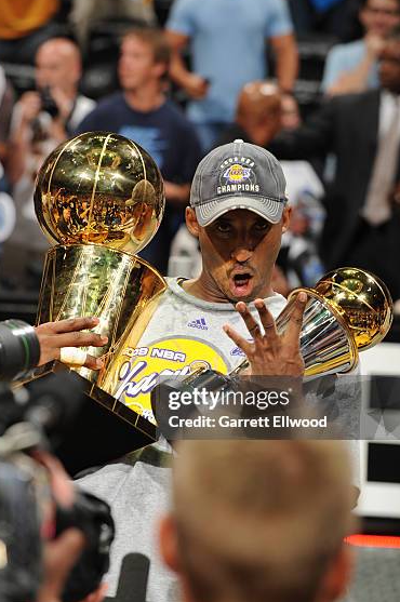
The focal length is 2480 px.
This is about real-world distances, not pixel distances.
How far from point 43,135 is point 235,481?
10.8m

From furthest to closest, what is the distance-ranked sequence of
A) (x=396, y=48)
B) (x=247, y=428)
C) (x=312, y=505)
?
1. (x=396, y=48)
2. (x=247, y=428)
3. (x=312, y=505)

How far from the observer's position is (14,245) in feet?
43.7

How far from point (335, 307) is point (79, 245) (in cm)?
76

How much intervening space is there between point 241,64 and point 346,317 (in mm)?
9731

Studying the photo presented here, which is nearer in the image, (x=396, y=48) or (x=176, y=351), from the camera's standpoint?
(x=176, y=351)

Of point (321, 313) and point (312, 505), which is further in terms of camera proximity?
point (321, 313)

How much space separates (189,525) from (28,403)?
0.43m

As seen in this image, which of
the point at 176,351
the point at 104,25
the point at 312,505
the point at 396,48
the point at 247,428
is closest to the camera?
the point at 312,505

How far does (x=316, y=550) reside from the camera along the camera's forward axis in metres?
3.31

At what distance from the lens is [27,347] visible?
16.6 feet

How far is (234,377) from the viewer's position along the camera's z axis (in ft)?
17.6

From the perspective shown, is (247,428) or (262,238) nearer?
(247,428)

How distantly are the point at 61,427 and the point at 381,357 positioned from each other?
6.90 meters

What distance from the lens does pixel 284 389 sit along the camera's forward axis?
5.18 m

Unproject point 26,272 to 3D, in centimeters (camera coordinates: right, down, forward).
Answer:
(-92, -15, 1311)

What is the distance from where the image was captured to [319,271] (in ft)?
44.1

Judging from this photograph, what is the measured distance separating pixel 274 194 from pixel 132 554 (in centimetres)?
119

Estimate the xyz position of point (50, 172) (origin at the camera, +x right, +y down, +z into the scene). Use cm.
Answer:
(-39, -34, 648)

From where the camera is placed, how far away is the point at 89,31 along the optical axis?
1640 cm

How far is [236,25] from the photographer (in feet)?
50.8

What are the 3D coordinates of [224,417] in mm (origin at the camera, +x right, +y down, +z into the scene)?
(50, 241, 5113)

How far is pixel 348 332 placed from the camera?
18.8 feet
